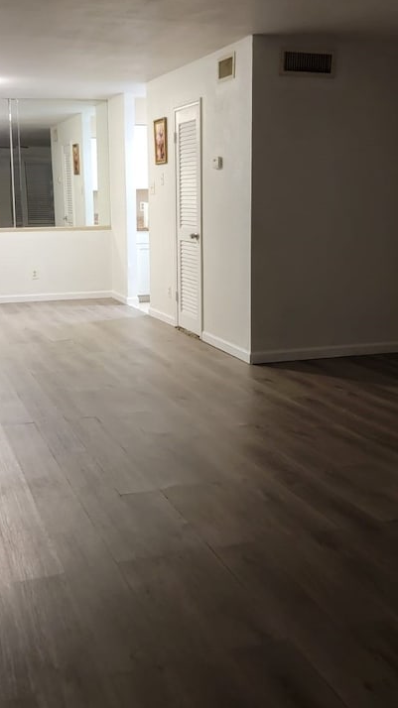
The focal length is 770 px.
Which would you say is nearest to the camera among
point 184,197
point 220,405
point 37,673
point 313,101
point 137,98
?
point 37,673

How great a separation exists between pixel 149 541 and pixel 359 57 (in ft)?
13.7

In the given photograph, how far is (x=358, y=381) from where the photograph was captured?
5.22 metres

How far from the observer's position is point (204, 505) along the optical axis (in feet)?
10.4

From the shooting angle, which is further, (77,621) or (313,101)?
(313,101)

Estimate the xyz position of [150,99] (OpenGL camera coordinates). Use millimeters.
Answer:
(-482, 2527, -7451)

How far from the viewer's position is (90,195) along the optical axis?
9.14 m

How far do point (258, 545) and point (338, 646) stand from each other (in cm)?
63

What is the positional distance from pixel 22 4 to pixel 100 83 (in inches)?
132

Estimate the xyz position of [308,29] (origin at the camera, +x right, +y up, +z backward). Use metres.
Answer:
(0.74, 2.21, -5.10)

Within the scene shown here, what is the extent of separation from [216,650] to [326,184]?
4.14 meters

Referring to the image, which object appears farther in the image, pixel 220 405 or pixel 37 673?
pixel 220 405

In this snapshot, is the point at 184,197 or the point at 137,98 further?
the point at 137,98

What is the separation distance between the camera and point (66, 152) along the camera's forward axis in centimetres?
898

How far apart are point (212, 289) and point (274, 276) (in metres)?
0.78

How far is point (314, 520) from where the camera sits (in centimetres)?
303

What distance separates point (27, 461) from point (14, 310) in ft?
16.2

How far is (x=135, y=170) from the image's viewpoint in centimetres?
856

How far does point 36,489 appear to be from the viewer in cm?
335

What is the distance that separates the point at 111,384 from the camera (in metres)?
5.18

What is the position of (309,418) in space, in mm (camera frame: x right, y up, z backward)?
(620, -362, -4362)

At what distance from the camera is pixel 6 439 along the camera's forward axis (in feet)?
13.2

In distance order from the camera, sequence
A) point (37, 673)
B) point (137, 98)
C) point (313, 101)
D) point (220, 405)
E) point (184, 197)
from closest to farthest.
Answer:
point (37, 673)
point (220, 405)
point (313, 101)
point (184, 197)
point (137, 98)
